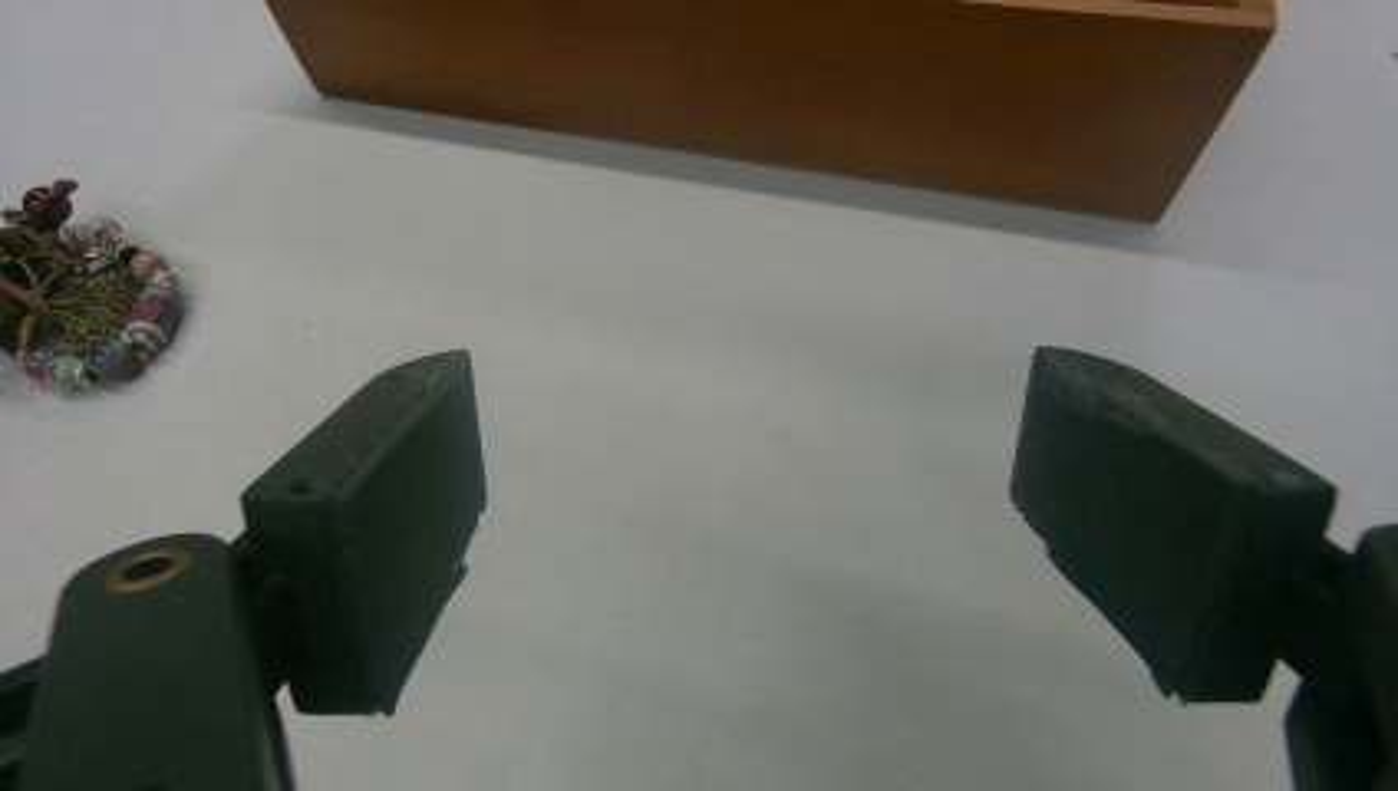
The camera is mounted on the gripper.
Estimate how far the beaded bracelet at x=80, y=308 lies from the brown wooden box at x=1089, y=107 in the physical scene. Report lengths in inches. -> 9.9 inches.
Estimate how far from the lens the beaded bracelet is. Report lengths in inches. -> 7.1 inches.
